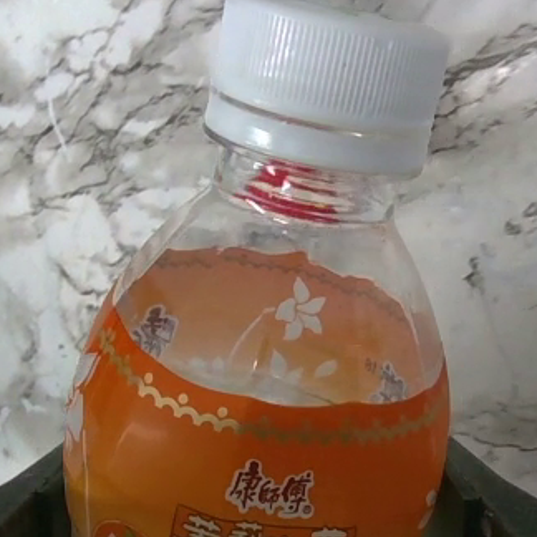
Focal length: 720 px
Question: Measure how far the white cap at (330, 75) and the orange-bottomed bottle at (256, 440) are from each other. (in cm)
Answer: 4.7 centimetres

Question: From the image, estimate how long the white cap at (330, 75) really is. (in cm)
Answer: 3.0 centimetres

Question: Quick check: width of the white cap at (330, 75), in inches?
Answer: 0.8 inches

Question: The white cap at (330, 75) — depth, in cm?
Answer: 9.1 centimetres

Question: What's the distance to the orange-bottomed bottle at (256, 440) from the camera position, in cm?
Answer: 8.9 centimetres

